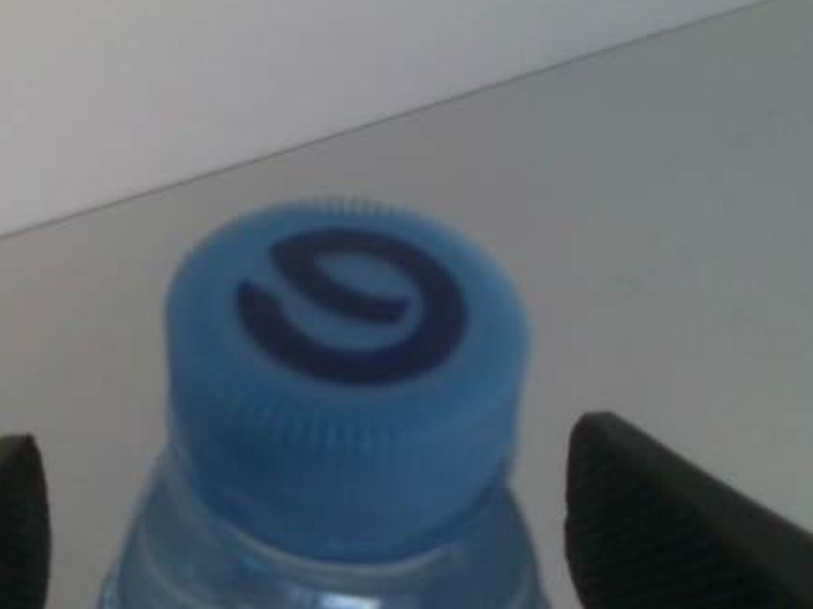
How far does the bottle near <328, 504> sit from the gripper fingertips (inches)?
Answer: 6 in
